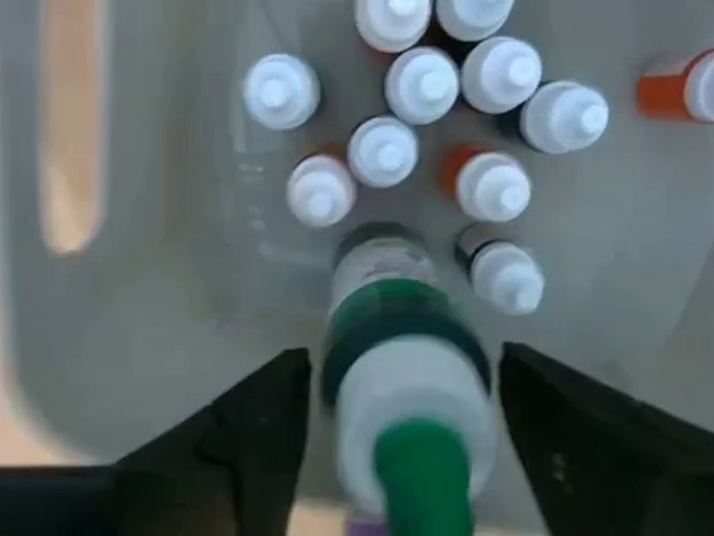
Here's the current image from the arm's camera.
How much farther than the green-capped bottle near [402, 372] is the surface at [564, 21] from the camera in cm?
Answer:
6.5 cm
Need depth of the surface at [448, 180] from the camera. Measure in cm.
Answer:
14.2 cm
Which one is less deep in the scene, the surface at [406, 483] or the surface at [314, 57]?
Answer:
the surface at [406, 483]
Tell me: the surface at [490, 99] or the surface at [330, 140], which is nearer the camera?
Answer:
the surface at [490, 99]
